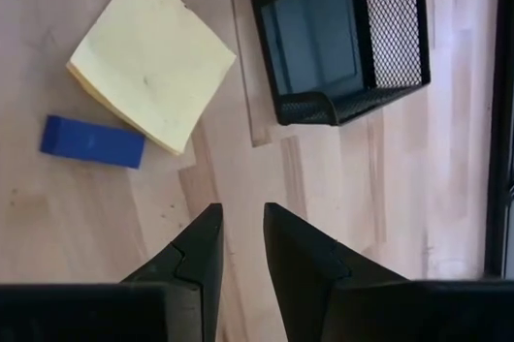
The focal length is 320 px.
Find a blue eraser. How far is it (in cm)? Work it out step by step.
Location: (78, 139)
Edges: (44, 133), (142, 153)
Size in the image = sqrt((142 - 44)^2 + (153 - 133)^2) = 100 px
Actual size ≈ 4.9 cm
Distance from the camera = focal length * actual size / size in the image = 320 * 4.9 / 100 = 15.7 cm
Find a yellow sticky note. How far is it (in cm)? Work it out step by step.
Location: (150, 61)
Edges: (98, 20), (209, 100)
Size in the image = sqrt((209 - 98)^2 + (100 - 20)^2) = 137 px
Actual size ≈ 7.5 cm
Distance from the camera = focal length * actual size / size in the image = 320 * 7.5 / 137 = 17.5 cm
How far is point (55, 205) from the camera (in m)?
0.166
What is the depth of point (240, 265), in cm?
23.1
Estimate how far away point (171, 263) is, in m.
0.065
